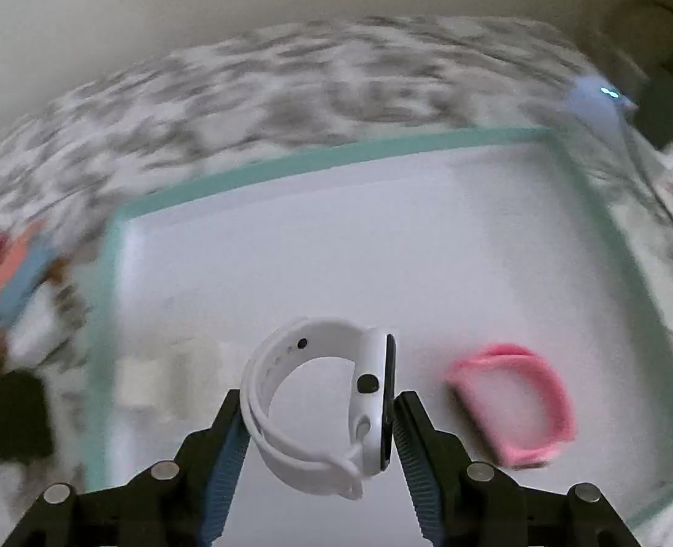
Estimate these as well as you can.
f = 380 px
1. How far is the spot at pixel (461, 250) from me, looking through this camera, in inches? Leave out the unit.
8.0
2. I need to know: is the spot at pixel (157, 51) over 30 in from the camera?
no
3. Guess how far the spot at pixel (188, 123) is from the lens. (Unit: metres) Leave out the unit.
0.288
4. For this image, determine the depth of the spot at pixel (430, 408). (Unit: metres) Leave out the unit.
0.163
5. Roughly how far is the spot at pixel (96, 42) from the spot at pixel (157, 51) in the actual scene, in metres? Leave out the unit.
0.097
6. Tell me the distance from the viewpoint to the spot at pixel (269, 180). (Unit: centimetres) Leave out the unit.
22.0
